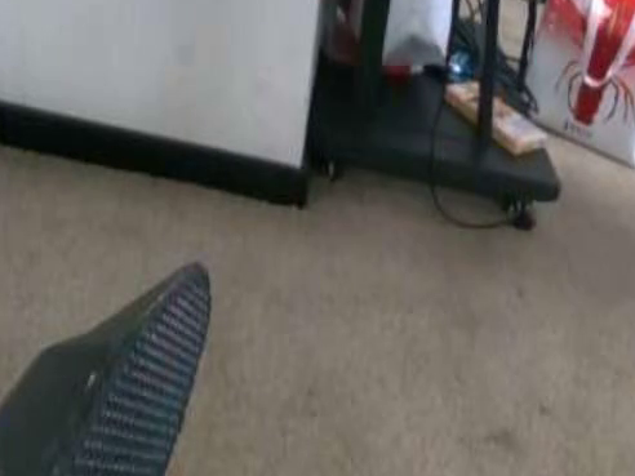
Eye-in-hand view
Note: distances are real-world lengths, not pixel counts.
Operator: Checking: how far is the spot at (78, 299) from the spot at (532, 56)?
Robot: 96.4 cm
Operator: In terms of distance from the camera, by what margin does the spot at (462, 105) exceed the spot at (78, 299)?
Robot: 34.4 cm
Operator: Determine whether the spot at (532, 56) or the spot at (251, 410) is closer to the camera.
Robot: the spot at (251, 410)
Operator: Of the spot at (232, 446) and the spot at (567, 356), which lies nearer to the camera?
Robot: the spot at (232, 446)
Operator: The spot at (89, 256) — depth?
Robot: 78.6 cm
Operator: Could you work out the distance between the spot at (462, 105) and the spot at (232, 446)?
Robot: 65.4 cm
